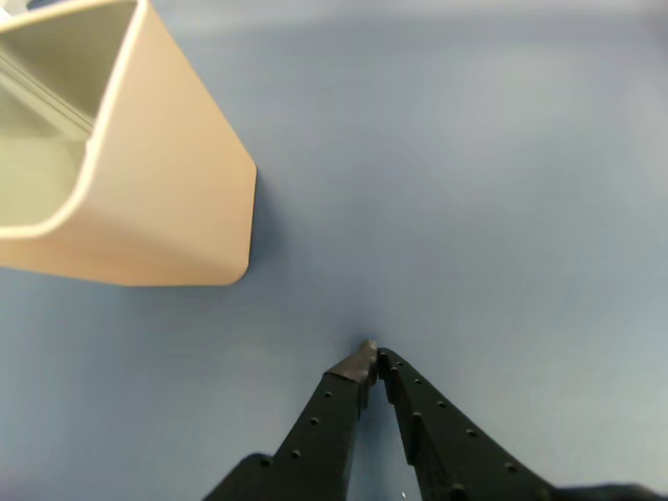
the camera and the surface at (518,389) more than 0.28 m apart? No
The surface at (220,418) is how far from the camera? 0.135 m
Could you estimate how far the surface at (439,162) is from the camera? 0.149 m
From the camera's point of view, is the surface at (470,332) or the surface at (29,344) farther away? The surface at (29,344)
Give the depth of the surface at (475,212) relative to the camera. 0.141 m
